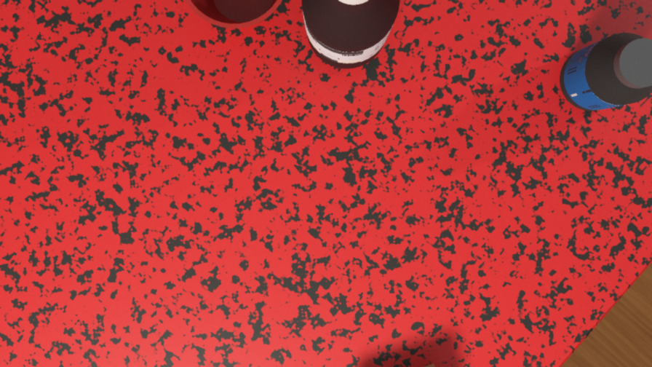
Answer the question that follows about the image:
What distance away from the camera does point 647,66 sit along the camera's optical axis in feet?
2.110

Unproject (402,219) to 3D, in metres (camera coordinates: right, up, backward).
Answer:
(0.056, -0.027, -0.775)

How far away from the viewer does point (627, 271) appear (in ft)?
2.542

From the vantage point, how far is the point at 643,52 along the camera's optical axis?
25.31 inches

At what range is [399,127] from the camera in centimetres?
77.3

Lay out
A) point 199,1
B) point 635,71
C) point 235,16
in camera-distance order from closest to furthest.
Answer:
point 635,71 → point 199,1 → point 235,16

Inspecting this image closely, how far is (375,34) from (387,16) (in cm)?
1.4

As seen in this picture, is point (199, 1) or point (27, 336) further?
point (27, 336)

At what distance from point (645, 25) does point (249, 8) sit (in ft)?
0.959

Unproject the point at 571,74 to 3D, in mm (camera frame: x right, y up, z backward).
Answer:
(173, 77, -733)

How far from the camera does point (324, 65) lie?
2.535ft

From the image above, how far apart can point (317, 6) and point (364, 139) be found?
7.11 inches

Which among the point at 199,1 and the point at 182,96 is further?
the point at 182,96

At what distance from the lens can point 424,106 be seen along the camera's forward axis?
2.536 feet

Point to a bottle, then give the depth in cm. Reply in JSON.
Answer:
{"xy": [608, 73], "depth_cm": 66.5}

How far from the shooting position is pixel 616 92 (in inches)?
26.44

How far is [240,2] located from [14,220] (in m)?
0.233

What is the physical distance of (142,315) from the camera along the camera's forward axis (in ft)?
2.548
